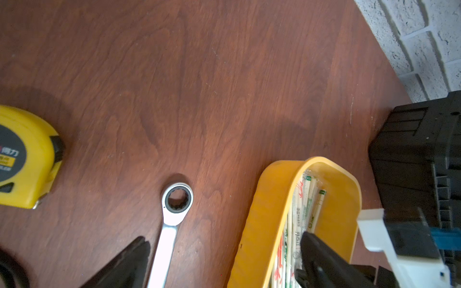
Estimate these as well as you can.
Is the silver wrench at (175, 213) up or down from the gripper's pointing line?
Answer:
down
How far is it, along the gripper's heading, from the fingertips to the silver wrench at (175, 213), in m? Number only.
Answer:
0.05
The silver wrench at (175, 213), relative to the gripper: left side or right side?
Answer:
left
